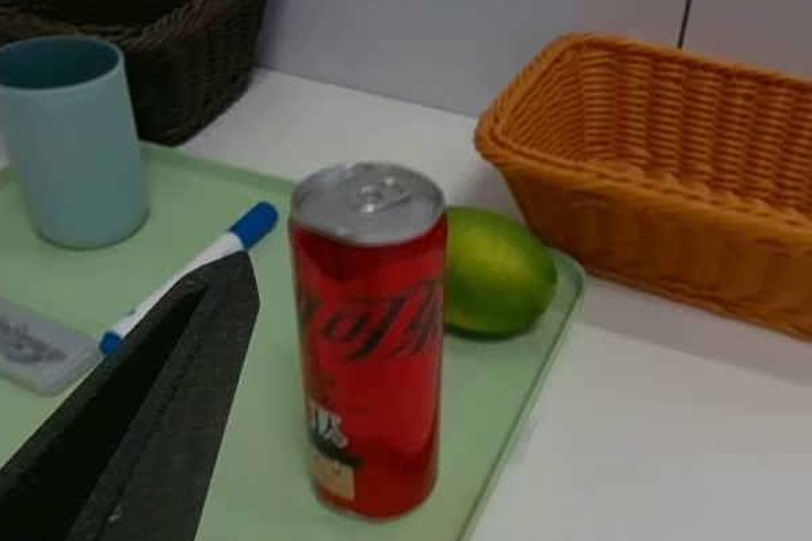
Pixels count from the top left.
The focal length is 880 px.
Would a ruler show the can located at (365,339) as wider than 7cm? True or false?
false
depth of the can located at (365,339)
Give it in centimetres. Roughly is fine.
31cm
